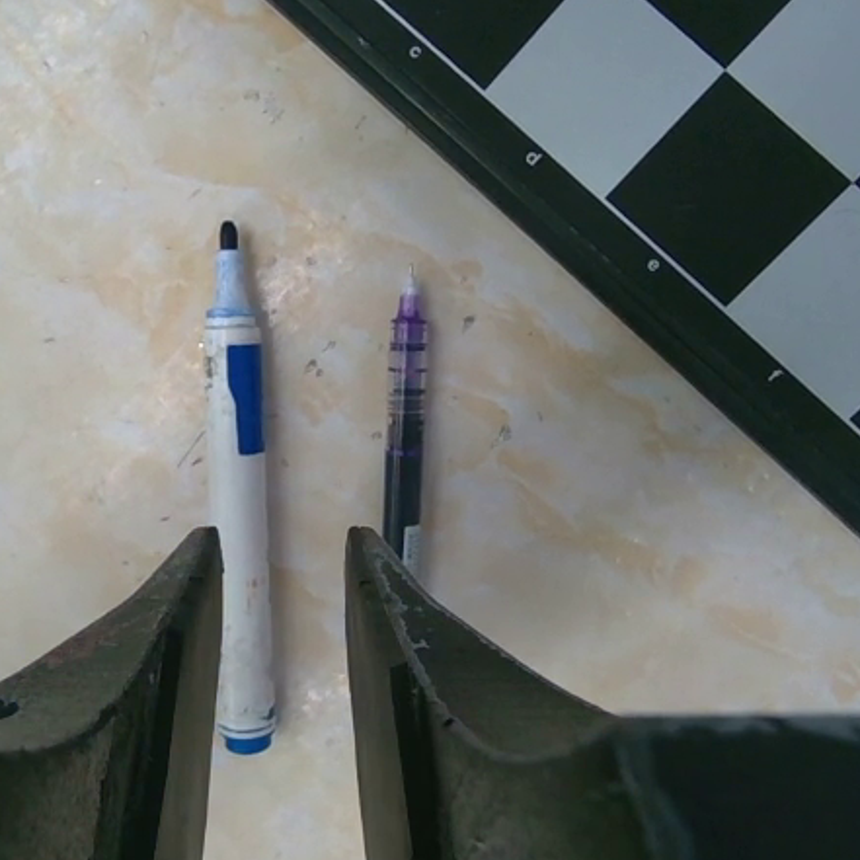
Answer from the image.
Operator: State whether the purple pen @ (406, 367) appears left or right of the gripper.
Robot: I'd say right.
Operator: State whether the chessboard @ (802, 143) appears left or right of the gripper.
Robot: I'd say right.
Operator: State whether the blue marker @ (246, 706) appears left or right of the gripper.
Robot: I'd say left.
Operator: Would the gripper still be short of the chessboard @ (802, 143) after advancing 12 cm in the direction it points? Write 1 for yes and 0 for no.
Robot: 0
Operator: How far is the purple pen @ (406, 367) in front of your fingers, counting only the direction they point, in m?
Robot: The purple pen @ (406, 367): 0.068 m.
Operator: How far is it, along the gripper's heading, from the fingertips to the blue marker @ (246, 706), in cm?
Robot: The blue marker @ (246, 706): 0.8 cm.
